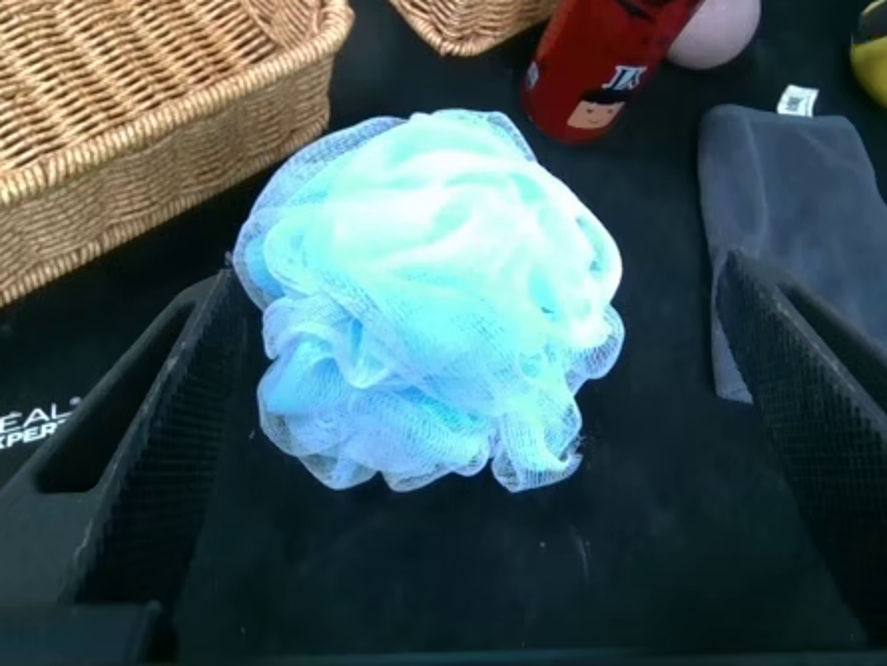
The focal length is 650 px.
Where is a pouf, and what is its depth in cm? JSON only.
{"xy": [441, 290], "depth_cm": 19.5}
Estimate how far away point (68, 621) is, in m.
0.060
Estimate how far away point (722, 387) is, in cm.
31.6
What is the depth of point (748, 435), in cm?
31.2
